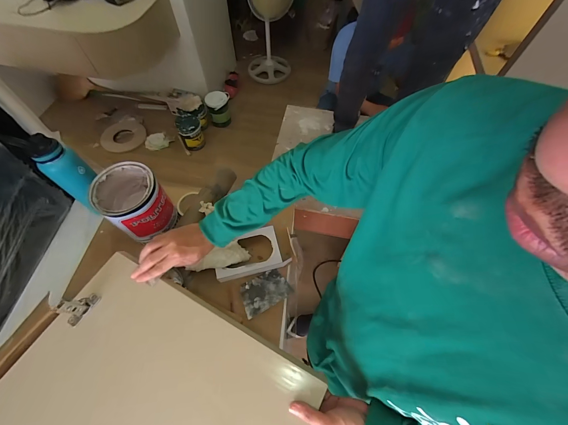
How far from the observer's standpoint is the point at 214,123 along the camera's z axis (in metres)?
2.054

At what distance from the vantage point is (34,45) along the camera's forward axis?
53.05 inches

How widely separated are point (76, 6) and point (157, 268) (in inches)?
65.64

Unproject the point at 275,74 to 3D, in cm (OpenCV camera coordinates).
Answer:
(-8.0, -135.2, 252.5)

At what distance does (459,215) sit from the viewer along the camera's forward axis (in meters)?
0.236

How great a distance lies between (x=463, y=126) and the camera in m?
0.233

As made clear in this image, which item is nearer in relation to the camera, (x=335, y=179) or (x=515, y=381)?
(x=515, y=381)

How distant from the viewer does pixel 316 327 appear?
635 millimetres

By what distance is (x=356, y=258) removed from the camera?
1.477 feet

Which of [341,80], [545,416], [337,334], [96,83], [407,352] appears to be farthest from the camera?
[96,83]

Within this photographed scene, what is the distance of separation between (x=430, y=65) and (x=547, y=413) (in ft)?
2.933

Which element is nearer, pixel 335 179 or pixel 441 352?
pixel 441 352

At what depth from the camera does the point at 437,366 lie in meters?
0.273

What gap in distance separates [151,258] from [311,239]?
3.869ft

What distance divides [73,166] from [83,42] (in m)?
1.131

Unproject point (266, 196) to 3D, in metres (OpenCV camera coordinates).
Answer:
(-0.035, -0.032, 0.512)

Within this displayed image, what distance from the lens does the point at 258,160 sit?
6.858ft

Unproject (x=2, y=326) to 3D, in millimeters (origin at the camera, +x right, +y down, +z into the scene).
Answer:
(-806, 327, 739)

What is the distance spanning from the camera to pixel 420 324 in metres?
0.294

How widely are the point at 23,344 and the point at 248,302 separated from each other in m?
0.450

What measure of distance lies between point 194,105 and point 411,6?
160.7cm

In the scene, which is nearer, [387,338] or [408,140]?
[408,140]

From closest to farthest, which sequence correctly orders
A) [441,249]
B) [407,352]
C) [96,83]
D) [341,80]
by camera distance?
[441,249]
[407,352]
[341,80]
[96,83]
